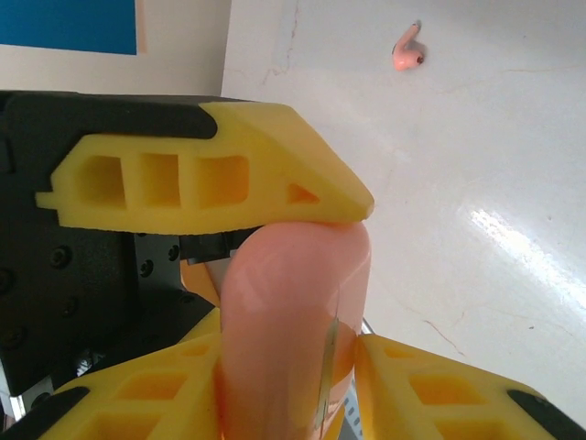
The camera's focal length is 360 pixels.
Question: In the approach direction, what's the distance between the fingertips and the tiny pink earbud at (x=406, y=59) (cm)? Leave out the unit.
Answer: 22.0

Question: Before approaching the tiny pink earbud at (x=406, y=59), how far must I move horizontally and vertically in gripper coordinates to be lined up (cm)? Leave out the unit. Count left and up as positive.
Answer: [-8.1, 6.1]

